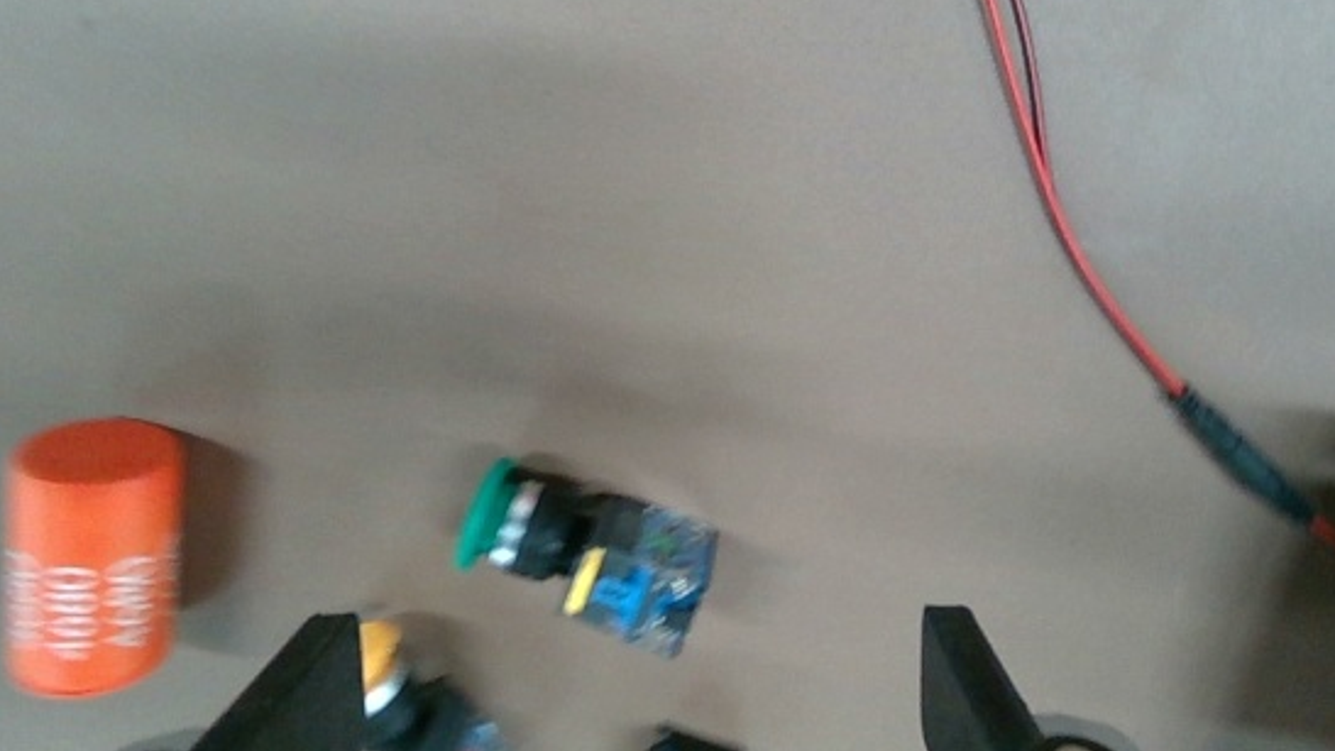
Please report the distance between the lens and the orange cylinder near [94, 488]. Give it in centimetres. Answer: 29.4 centimetres
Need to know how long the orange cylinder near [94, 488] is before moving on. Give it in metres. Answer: 0.089 metres
